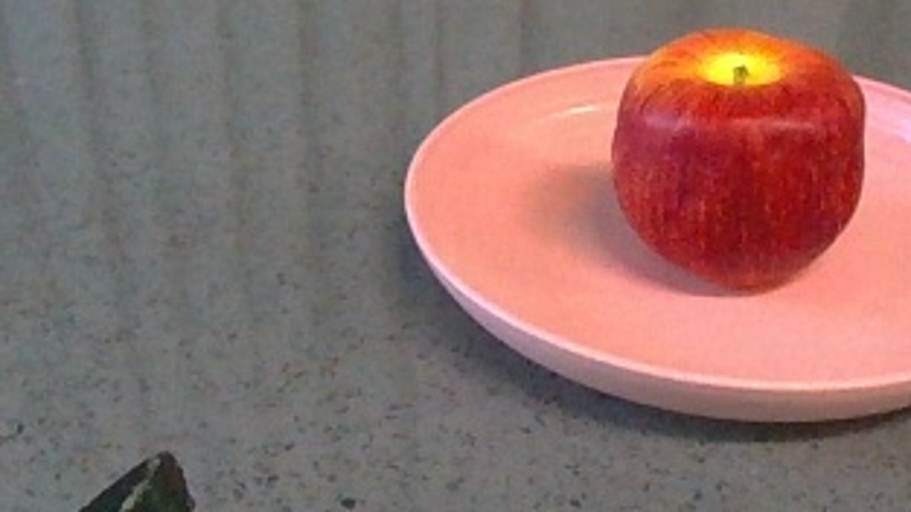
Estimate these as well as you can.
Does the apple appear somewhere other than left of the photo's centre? Yes.
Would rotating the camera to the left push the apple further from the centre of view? Yes.
